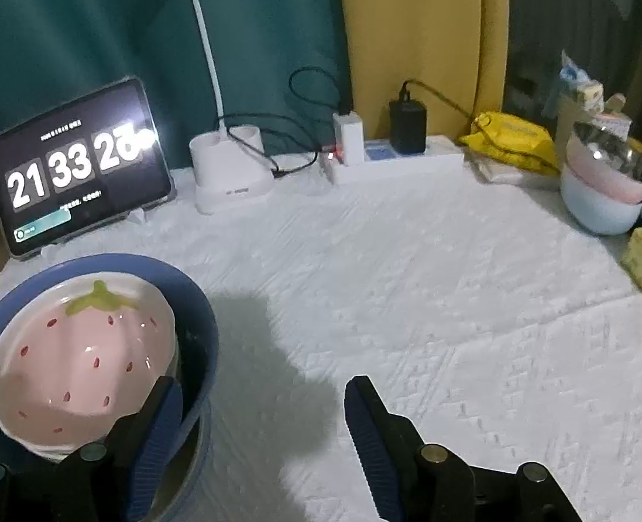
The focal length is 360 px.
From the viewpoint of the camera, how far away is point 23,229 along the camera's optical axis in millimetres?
350

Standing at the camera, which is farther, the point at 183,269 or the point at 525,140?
the point at 525,140

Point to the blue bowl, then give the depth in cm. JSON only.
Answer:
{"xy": [200, 315], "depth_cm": 18.5}

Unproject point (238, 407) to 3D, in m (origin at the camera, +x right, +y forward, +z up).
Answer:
(-0.055, 0.231, -0.102)

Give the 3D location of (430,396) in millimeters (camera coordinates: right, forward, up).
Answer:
(79, 232, -92)

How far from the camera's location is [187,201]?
1.448ft

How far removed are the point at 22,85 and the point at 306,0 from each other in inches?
16.03

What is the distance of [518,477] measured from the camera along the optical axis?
67 millimetres

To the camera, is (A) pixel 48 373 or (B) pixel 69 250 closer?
(A) pixel 48 373

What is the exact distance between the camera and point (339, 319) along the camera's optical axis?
28.9 centimetres

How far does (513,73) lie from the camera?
1.831ft

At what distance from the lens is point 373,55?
0.40 m

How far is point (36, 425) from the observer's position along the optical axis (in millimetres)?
131

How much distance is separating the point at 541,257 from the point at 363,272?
195 millimetres

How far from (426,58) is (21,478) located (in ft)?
1.70

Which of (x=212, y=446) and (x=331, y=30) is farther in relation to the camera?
(x=331, y=30)

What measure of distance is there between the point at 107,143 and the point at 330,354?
1.225 feet

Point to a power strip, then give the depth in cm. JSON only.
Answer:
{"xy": [390, 157], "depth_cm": 44.6}

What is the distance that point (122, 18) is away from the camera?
1.142 feet
